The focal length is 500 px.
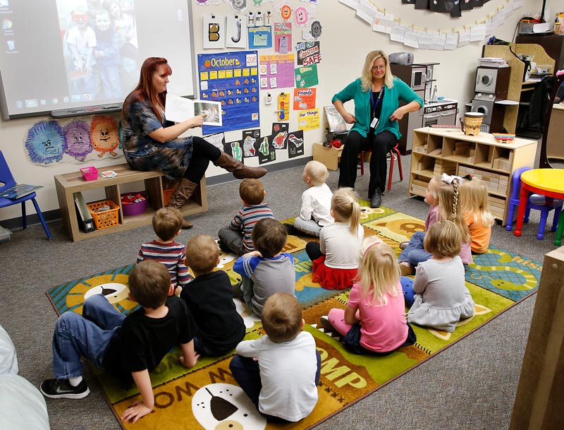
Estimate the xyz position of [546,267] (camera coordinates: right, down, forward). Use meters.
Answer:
(0.69, 0.14, 1.30)

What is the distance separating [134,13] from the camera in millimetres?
3994

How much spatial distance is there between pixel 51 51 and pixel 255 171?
72.3 inches

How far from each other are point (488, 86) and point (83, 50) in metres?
5.10

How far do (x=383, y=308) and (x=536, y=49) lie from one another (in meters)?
6.12

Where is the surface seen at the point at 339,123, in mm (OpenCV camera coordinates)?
(645, -1020, 5574)

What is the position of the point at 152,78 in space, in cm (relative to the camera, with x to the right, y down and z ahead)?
(-100, -105, 382)

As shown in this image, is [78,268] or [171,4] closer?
[78,268]

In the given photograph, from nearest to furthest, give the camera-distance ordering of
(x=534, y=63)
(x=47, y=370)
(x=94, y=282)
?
1. (x=47, y=370)
2. (x=94, y=282)
3. (x=534, y=63)

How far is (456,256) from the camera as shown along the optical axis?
250cm

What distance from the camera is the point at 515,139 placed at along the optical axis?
387cm

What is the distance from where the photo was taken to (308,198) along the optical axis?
3518 mm

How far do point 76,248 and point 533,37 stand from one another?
22.0ft

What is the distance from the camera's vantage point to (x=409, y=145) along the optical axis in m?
5.80

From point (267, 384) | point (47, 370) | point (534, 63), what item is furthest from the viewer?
point (534, 63)

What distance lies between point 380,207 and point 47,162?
2.74 metres

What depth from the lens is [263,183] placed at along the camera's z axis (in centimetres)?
488

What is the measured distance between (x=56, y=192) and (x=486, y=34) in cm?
596

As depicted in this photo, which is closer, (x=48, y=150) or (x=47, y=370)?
(x=47, y=370)

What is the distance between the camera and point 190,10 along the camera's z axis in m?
4.28

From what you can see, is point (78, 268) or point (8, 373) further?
point (78, 268)

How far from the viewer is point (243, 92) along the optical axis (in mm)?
4773

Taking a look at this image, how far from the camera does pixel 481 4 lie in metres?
6.68
